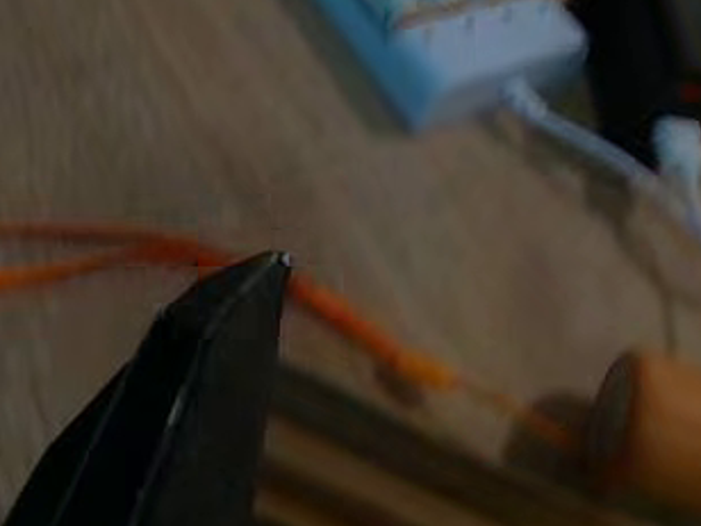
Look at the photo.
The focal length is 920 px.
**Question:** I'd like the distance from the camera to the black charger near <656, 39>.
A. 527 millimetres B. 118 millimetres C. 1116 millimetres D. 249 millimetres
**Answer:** D. 249 millimetres

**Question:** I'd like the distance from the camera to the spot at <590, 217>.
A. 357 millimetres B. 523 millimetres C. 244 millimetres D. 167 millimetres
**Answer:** C. 244 millimetres

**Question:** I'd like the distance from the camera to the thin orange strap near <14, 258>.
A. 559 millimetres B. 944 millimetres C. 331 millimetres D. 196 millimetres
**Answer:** D. 196 millimetres

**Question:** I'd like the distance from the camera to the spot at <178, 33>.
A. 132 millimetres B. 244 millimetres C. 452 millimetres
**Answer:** B. 244 millimetres

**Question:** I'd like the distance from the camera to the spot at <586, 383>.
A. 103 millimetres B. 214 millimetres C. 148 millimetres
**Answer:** B. 214 millimetres

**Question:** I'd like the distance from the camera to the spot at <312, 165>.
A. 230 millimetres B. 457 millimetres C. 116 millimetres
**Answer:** A. 230 millimetres

